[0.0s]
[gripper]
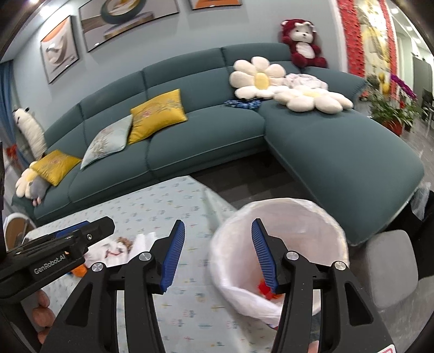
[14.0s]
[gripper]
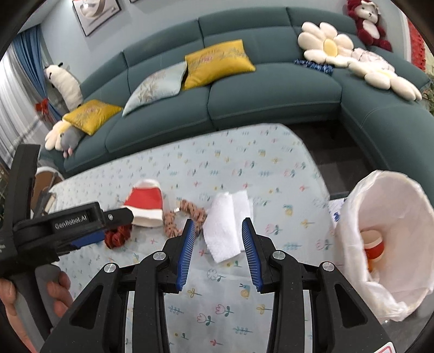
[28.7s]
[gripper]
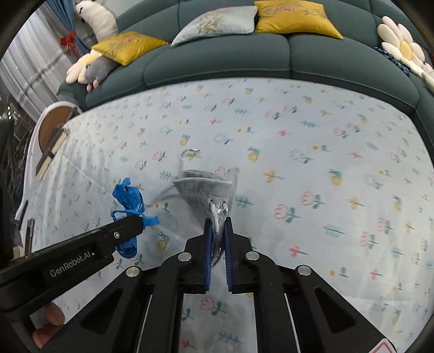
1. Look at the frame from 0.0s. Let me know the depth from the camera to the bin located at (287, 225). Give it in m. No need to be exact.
0.38 metres
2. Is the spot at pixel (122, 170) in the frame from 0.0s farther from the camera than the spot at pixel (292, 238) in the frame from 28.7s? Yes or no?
yes
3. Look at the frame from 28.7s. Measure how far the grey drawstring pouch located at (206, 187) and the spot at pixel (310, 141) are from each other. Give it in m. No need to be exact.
0.14 metres
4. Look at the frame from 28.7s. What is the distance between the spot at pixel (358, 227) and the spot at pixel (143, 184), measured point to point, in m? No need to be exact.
0.25 metres
